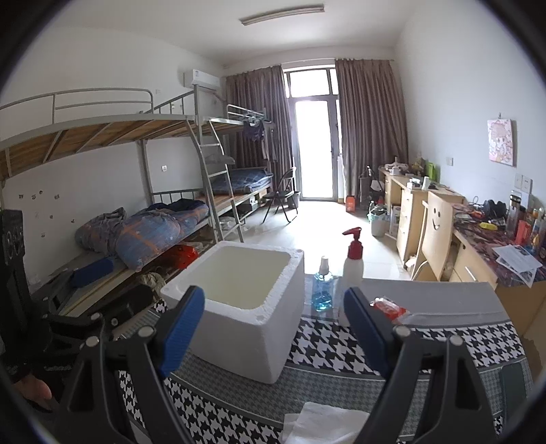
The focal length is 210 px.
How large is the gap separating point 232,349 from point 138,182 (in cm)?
263.0

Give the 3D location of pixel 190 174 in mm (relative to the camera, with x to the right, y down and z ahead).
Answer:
(-1330, -934, 3103)

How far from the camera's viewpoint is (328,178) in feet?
12.305

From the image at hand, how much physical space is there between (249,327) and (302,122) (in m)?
3.968

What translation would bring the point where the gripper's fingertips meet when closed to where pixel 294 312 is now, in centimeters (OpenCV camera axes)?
(3.3, 9.2, 19.1)

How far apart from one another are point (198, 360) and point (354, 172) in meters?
3.616

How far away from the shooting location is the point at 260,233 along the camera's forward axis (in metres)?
2.737

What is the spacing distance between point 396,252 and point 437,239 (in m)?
1.184

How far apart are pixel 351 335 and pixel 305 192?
12.531 feet

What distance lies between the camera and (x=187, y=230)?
1.726 m

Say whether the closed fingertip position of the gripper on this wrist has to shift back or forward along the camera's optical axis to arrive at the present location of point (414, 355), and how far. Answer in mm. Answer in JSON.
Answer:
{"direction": "back", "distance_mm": 76}

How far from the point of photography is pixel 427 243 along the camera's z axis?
1051 millimetres

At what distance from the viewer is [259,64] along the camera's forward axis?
10.066 ft

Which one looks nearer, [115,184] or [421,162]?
[115,184]

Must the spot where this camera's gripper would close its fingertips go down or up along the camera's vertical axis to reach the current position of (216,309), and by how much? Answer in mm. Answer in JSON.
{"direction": "down", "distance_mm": 54}

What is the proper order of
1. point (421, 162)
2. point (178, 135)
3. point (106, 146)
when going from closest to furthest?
1. point (106, 146)
2. point (421, 162)
3. point (178, 135)

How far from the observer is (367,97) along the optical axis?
2781 mm

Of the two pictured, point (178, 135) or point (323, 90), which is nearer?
point (178, 135)

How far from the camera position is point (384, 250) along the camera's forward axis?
2060mm

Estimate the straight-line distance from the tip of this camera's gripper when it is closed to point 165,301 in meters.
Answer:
0.218

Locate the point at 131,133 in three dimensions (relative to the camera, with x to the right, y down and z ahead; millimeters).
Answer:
(-1383, -968, 1514)

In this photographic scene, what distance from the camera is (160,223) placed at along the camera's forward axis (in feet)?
4.404

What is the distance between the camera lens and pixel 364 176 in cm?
302.2

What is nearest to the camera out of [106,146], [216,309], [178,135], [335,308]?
[216,309]

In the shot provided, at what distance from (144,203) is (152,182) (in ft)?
1.006

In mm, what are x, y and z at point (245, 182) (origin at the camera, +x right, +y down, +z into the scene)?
(-447, -802, 3272)
